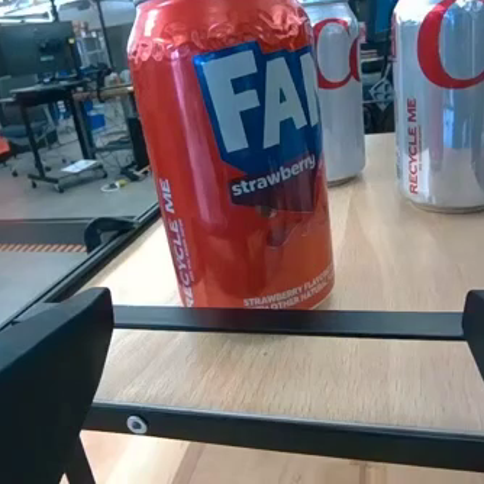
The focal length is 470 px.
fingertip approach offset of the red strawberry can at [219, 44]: 3.2 in
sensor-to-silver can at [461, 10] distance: 9.6 in
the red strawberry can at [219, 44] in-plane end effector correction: 0.8 in to the left and 2.4 in up
